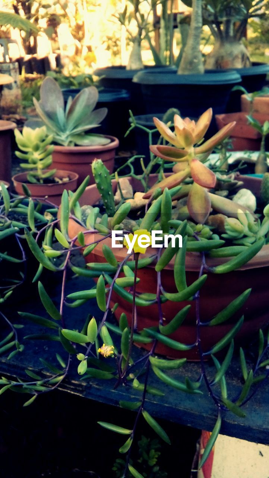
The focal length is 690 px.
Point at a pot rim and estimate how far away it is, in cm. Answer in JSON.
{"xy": [188, 78], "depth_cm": 188.4}
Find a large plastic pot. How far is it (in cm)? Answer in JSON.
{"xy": [187, 92], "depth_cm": 190.9}
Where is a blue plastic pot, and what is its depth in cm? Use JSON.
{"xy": [127, 83], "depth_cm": 236.1}
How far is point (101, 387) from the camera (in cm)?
111.5
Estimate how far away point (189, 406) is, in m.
1.090
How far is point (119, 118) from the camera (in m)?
2.180
